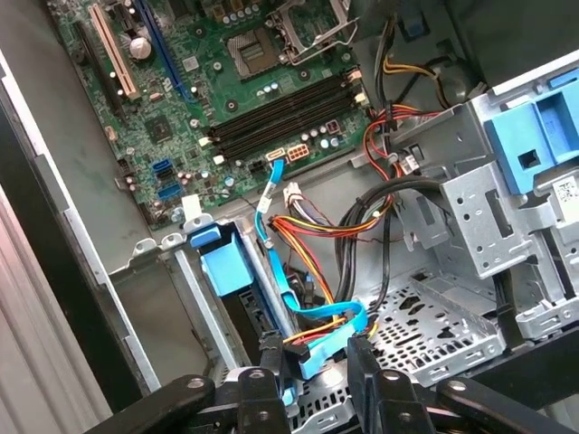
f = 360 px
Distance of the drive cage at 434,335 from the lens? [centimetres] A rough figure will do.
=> 25 cm
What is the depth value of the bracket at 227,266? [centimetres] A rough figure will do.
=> 21 cm
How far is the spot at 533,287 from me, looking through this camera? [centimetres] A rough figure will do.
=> 22 cm
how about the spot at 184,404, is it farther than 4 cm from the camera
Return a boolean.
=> True
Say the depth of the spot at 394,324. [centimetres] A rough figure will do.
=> 29 cm
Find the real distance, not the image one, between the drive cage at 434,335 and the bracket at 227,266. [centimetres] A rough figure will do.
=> 15 cm
